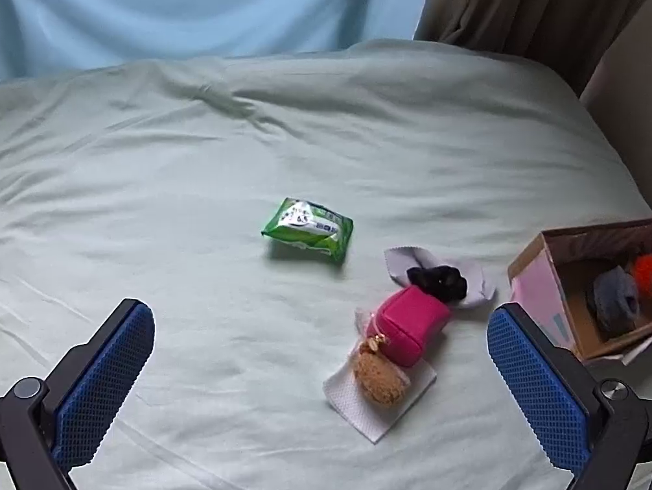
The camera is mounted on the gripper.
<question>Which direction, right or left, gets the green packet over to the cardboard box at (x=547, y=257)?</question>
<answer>Right</answer>
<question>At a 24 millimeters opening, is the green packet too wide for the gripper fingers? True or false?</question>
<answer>True</answer>
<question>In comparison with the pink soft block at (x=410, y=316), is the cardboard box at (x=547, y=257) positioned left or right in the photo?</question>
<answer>Right</answer>
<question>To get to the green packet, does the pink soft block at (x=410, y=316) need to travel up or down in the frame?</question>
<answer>Up</answer>
